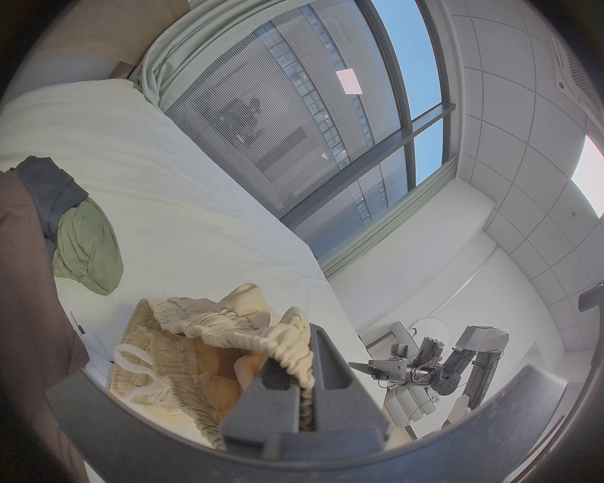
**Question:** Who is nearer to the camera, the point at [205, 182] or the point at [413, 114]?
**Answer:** From the camera's viewpoint, the closer of the point at [205, 182] and the point at [413, 114] is the point at [205, 182].

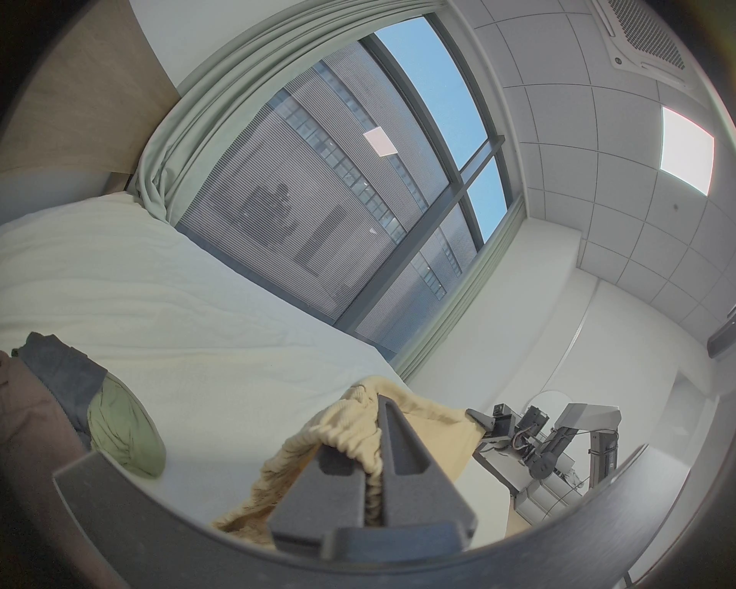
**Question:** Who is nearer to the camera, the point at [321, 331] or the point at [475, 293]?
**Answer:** From the camera's viewpoint, the closer of the point at [321, 331] and the point at [475, 293] is the point at [321, 331].

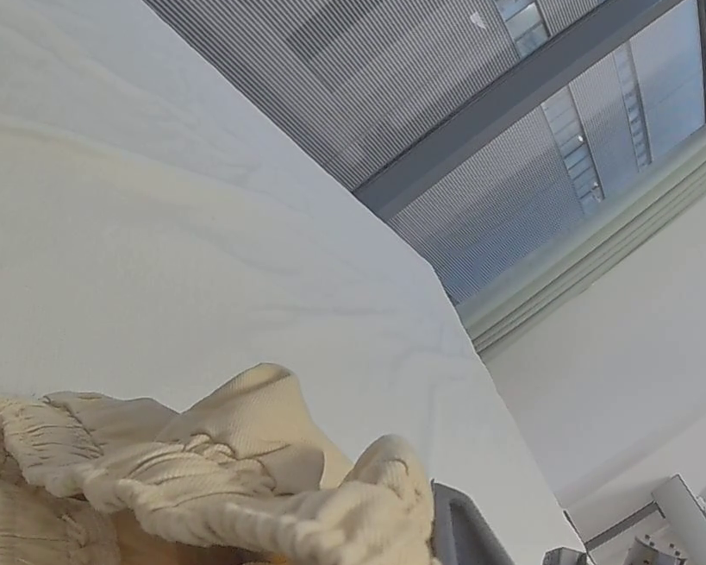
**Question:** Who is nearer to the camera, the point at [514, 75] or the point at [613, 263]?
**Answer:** From the camera's viewpoint, the closer of the point at [514, 75] and the point at [613, 263] is the point at [514, 75].

